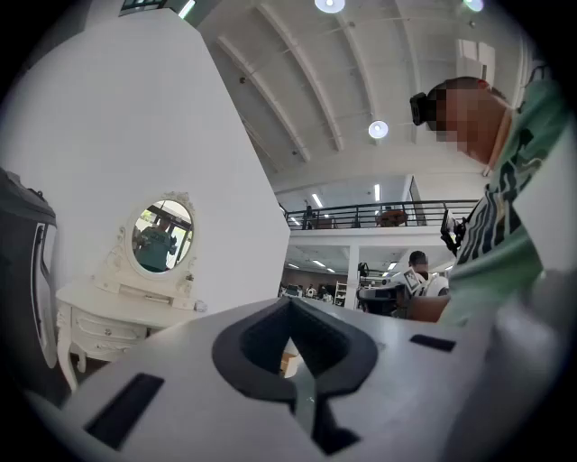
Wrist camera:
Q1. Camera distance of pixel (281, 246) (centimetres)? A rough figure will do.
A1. 219 centimetres

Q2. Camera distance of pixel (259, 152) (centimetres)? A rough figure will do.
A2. 511 centimetres

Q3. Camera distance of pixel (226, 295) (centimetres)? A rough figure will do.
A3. 127 centimetres

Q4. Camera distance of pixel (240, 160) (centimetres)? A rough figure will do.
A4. 149 centimetres

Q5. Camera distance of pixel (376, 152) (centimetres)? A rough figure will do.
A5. 405 centimetres

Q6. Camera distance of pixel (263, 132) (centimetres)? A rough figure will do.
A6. 461 centimetres

